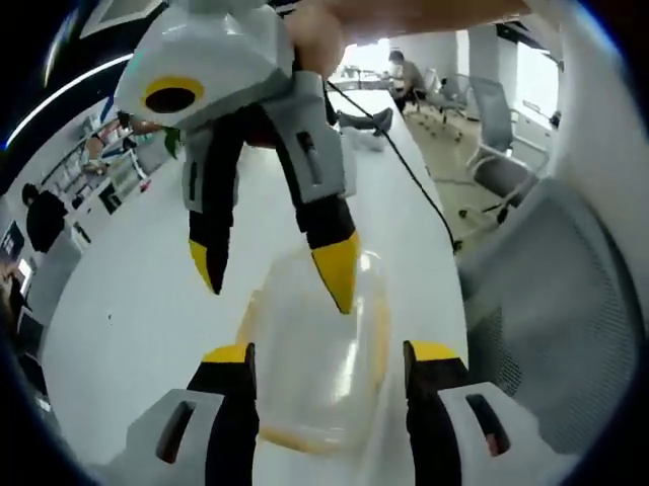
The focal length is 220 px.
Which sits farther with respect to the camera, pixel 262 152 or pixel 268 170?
pixel 262 152

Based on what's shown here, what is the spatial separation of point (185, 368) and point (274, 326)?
13.7cm

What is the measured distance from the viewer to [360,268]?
10.70 inches

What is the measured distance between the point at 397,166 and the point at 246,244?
13.83 inches

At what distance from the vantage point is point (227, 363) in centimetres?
7.8

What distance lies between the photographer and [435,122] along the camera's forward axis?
9.608 ft

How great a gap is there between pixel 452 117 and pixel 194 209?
4.613 m

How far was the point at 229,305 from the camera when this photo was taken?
25.1 centimetres

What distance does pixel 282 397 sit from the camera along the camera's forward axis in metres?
0.171

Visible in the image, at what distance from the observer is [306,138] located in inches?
3.67

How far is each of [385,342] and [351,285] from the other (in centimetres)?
12.9

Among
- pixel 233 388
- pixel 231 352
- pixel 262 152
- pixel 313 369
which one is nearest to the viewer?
pixel 233 388

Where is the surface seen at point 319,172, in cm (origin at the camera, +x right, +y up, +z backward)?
(-0.5, 3.3, -9.7)

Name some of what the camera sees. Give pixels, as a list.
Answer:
- long white table (132, 304)

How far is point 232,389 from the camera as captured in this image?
6.2 centimetres

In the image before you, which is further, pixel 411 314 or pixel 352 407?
pixel 411 314

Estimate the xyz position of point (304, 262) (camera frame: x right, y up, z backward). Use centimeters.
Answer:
(-3.4, -2.6, -28.8)

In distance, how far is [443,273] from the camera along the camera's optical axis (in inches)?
9.83
